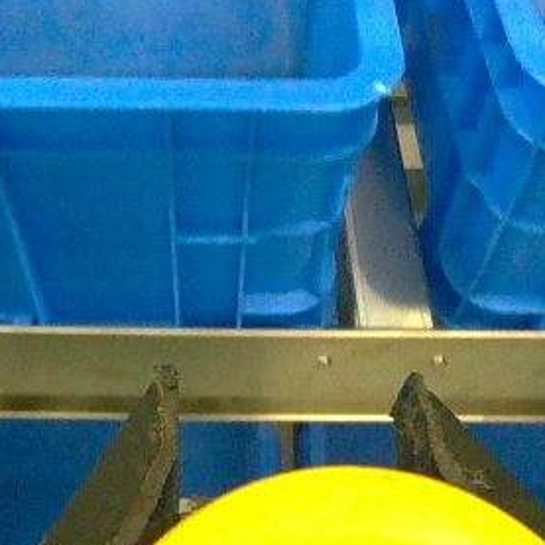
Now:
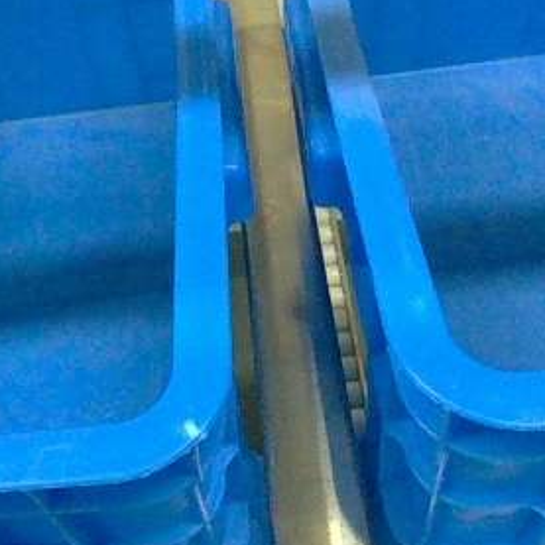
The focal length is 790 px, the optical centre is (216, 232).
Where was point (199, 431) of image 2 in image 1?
[386, 92]
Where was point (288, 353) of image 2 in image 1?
[359, 162]
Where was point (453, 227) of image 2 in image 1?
hidden
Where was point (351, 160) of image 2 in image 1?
out of view
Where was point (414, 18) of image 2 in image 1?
out of view
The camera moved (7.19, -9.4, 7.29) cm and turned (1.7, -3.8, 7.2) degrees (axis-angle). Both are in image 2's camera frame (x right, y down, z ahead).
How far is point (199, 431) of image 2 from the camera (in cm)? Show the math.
In image 1: (386, 92)
Lens distortion: small
With the camera's turn undone = (386, 92) rotated by (-1.7, 3.8, -7.2) degrees = (423, 90)
Parallax in y = 90 - 431 = -341 px
Pixels from centre = 90 - 232 = -142 px
Depth = (focal length * move down - pixels from centre * move ahead) / parallax = (790 * (-9.4) - (-142) * 7.29) / (-341) = (-7426 - (-1035.18)) / (-341) = -6390.82 / (-341) = 18.7 cm
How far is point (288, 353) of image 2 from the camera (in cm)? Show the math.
In image 1: (359, 162)
Lens distortion: small
With the camera's turn undone = (359, 162) rotated by (-1.7, 3.8, -7.2) degrees = (405, 164)
Parallax in y = 164 - 353 = -189 px
Pixels from centre = 164 - 232 = -68 px
Depth = (focal length * move down - pixels from centre * move ahead) / parallax = (790 * (-9.4) - (-68) * 7.29) / (-189) = (-7426 - (-495.72)) / (-189) = -6930.28 / (-189) = 36.7 cm
